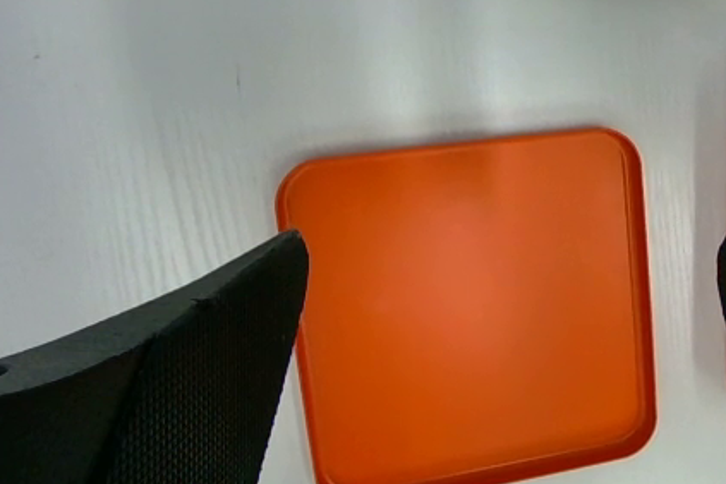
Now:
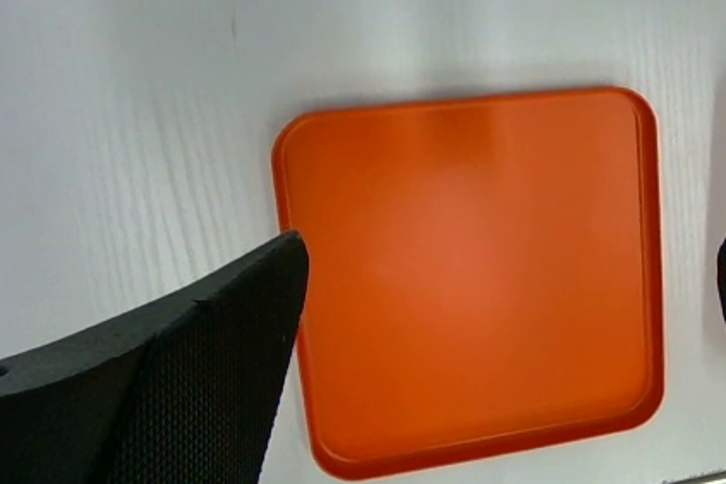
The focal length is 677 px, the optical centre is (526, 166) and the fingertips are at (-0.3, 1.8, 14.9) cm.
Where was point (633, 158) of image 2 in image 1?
[621, 194]
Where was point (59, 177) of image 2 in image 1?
[75, 225]
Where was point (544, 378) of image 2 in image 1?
[541, 408]
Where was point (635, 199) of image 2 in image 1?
[624, 234]
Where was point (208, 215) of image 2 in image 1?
[216, 258]
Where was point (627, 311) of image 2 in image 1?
[619, 342]
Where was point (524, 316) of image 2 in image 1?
[520, 349]
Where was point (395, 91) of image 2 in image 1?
[393, 138]
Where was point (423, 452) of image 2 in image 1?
[424, 483]
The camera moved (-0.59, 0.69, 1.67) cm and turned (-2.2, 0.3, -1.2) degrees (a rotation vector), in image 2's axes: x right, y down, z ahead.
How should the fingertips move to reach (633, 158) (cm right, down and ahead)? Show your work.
Match in image 1: (621, 194)
Lens distortion: small
With the camera's turn undone = (621, 194) rotated by (2.2, -0.3, 1.2) degrees = (617, 170)
Shift in x = 617 - 633 = -16 px
Pixels from centre = 617 - 526 = 91 px
Depth = (focal length * move right - pixels from centre * move ahead) / shift = (677 * (-0.59) - 91 * 1.67) / (-16) = (-399.43 - 151.97) / (-16) = -551.4 / (-16) = 34.5 cm
Right of the camera = (x - centre x) * depth / focal length = (633 - 526) * 34.5 / 677 = 5.5 cm
Down from the camera = (y - centre y) * depth / focal length = (158 - 166) * 34.5 / 677 = -0.4 cm
From the fingertips = (right, down, depth) - fingertips = (5.5, -0.4, 34.5) - (-0.3, 1.8, 14.9) = (5.8, -2.2, 19.6) cm
Between the fingers? no
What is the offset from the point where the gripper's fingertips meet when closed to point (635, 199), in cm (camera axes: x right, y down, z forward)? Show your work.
Match in image 1: (624, 234)
Lens distortion: small
With the camera's turn undone = (624, 234) rotated by (2.2, -0.3, 1.2) degrees = (619, 210)
Shift in x = 619 - 635 = -16 px
Pixels from centre = 619 - 526 = 93 px
Depth = (focal length * move right - pixels from centre * move ahead) / shift = (677 * (-0.59) - 93 * 1.67) / (-16) = (-399.43 - 155.31) / (-16) = -554.74 / (-16) = 34.7 cm
Right of the camera = (x - centre x) * depth / focal length = (635 - 526) * 34.7 / 677 = 5.6 cm
Down from the camera = (y - centre y) * depth / focal length = (199 - 166) * 34.7 / 677 = 1.7 cm
From the fingertips = (right, down, depth) - fingertips = (5.6, 1.7, 34.7) - (-0.3, 1.8, 14.9) = (5.9, -0.1, 19.8) cm
Between the fingers? no
